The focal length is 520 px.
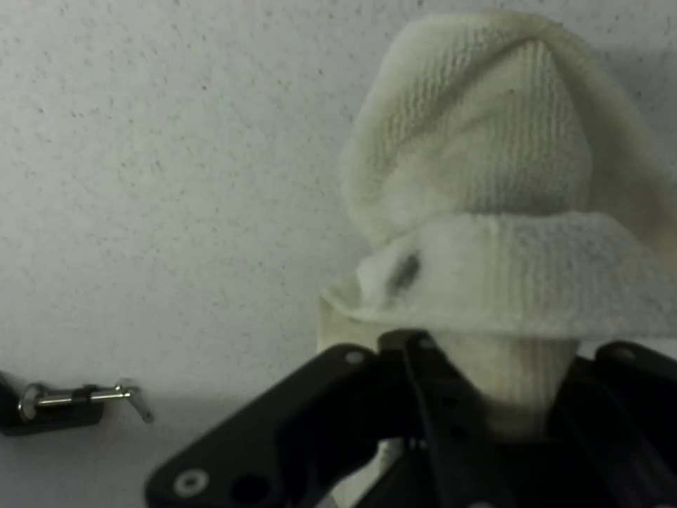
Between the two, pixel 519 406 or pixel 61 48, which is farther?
pixel 61 48

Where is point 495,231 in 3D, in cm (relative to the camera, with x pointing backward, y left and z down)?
(-12.1, -3.7, -0.5)

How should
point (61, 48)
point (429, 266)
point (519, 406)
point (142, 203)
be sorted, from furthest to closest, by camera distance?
point (142, 203) > point (61, 48) > point (429, 266) > point (519, 406)

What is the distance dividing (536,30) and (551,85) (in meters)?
0.016

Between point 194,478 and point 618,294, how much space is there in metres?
0.099

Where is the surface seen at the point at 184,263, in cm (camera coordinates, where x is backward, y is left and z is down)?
(-32.0, 9.5, 0.6)

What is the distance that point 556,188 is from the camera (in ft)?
0.441

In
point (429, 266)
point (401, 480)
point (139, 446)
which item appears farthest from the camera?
point (139, 446)

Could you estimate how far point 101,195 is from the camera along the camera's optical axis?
0.294m

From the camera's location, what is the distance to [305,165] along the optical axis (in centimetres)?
26.9

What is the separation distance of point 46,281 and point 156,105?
0.521ft

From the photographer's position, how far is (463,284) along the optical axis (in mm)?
122

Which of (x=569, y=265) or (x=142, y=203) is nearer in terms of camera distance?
(x=569, y=265)

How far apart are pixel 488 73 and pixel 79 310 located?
0.319 meters

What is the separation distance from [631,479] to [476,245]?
57mm

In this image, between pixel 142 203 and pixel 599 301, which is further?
pixel 142 203

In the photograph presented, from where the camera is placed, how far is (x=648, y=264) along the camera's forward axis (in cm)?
12.4

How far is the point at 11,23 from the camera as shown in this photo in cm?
23.7

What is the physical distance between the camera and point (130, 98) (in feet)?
0.836

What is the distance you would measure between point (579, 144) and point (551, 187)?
0.015 metres

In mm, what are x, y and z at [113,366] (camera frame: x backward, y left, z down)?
(-392, 168, 84)

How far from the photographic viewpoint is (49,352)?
15.25 inches

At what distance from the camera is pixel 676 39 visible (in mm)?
216
